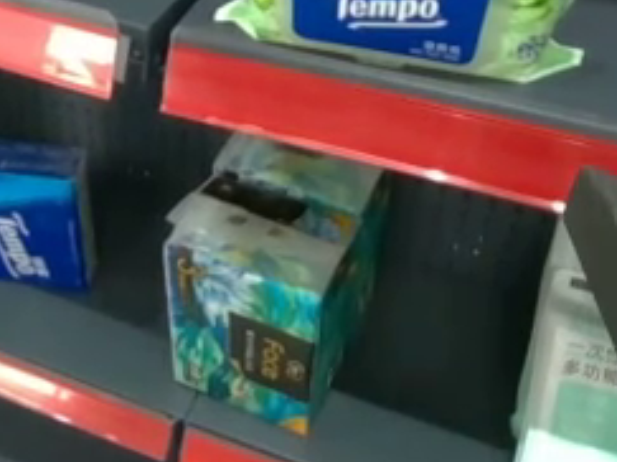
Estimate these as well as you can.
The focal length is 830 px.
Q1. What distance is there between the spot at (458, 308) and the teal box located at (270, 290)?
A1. 11.3 inches

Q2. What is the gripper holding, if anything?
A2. Nothing that can be seen

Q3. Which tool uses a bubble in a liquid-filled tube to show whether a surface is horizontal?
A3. A spirit level

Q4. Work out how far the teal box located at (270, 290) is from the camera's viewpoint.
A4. 23.1 inches

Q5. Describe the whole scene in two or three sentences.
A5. Dark grey shelves with red front strips hold several packaged products. A box with a colourful painted pattern stands in the middle, with a blue pack to its left and a pale package at the right edge. A light green and blue pack lies on the shelf above.

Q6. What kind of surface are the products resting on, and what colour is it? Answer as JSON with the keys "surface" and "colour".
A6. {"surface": "shelf", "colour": "dark grey"}

